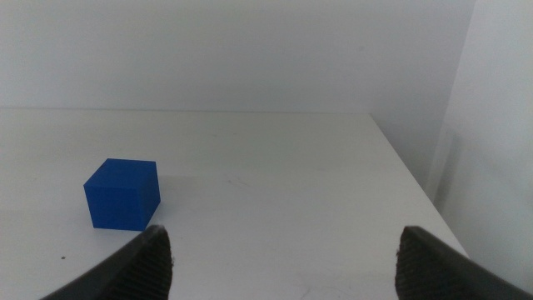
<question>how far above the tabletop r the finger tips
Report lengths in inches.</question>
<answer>6.3 inches</answer>
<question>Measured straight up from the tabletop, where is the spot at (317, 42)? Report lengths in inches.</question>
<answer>4.7 inches</answer>
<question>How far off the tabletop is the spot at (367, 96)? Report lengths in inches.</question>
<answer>1.2 inches</answer>
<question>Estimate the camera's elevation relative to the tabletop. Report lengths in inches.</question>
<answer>9.6 inches</answer>
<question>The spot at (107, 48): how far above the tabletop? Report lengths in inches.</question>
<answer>4.0 inches</answer>
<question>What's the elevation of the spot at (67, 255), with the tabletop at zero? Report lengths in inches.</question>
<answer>0.0 inches</answer>
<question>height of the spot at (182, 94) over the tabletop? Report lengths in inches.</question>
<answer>1.1 inches</answer>
